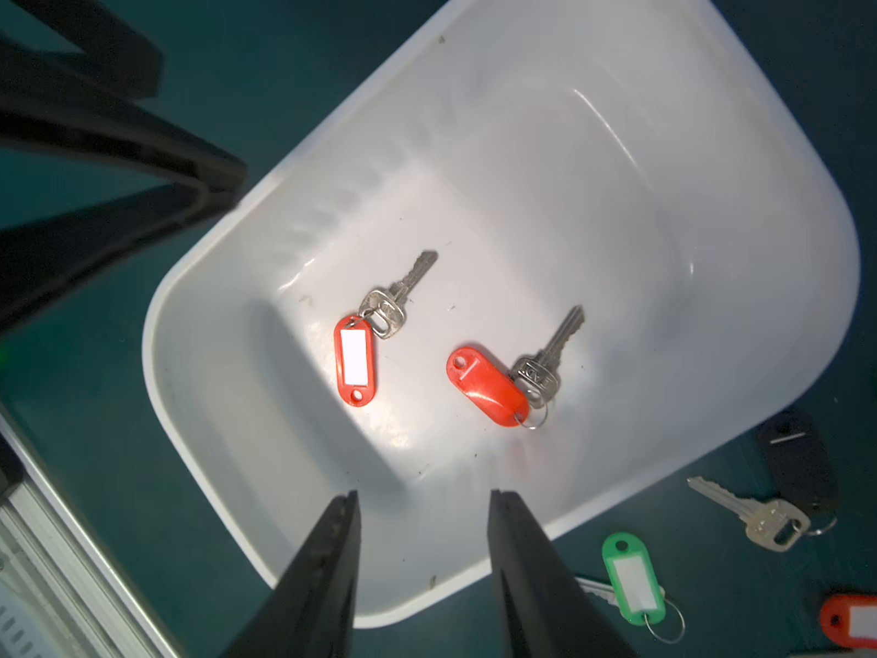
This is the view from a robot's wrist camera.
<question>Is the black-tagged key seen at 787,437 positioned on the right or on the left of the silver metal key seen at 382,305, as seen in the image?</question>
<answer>right</answer>
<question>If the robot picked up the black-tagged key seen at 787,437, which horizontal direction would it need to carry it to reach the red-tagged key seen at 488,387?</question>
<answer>left</answer>
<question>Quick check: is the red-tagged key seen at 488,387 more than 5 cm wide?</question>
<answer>No</answer>
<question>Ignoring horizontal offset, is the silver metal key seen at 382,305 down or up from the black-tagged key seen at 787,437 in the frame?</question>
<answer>up</answer>
